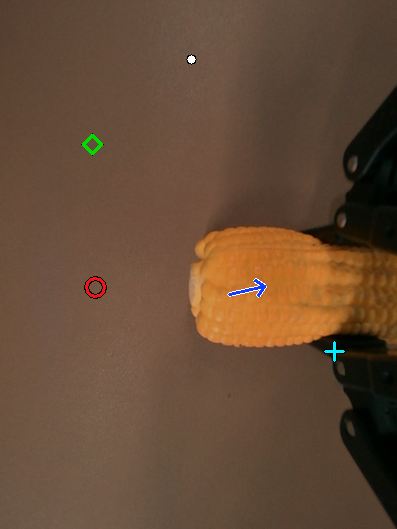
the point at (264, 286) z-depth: 12.2 centimetres
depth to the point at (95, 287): 16.5 centimetres
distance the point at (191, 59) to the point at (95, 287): 12.7 centimetres
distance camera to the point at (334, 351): 12.4 centimetres
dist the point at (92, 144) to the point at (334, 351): 14.8 centimetres
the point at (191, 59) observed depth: 16.3 centimetres
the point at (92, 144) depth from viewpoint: 16.2 centimetres
